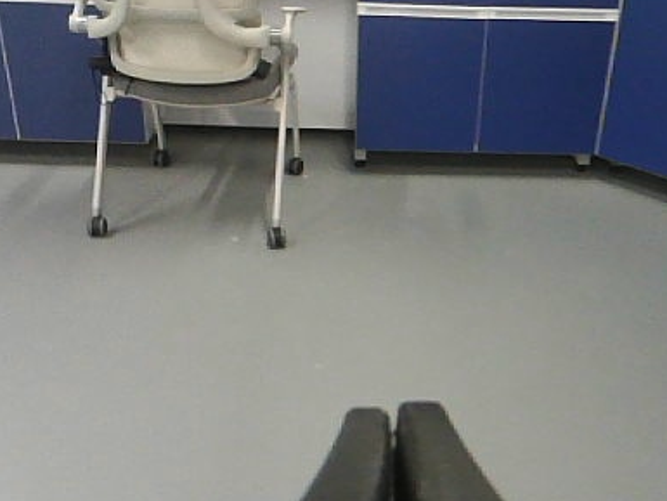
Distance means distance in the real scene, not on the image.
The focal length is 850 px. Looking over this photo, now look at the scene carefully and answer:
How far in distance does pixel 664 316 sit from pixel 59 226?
1.59 m

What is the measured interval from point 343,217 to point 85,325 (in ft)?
2.65

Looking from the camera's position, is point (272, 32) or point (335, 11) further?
point (335, 11)

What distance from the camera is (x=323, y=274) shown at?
7.031ft

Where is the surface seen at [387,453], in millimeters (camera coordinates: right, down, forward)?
(6, 24, 100)

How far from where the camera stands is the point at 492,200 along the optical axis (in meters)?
2.55

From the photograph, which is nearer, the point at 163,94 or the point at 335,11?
the point at 163,94

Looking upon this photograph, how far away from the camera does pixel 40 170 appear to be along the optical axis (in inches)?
107.42

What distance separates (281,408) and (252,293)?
448 mm

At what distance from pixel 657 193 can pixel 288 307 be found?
1.29 meters

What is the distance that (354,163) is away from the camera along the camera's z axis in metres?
2.79

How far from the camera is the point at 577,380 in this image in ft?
5.73

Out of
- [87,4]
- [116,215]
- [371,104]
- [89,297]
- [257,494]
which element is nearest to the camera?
[257,494]

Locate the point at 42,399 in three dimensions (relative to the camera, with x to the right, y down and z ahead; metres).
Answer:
(-0.560, 0.288, 1.707)

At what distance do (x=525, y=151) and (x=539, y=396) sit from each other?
117.4 centimetres

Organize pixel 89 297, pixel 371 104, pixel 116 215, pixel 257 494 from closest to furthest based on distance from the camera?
pixel 257 494 < pixel 89 297 < pixel 116 215 < pixel 371 104

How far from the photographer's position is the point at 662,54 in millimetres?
2407

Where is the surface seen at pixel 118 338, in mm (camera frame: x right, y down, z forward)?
(-463, 192, 1895)

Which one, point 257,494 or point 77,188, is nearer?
point 257,494

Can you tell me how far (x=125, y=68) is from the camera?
7.115 ft

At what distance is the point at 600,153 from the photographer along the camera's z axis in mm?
2675

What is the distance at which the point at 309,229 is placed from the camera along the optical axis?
2377 mm

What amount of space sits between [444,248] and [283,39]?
2.237 feet
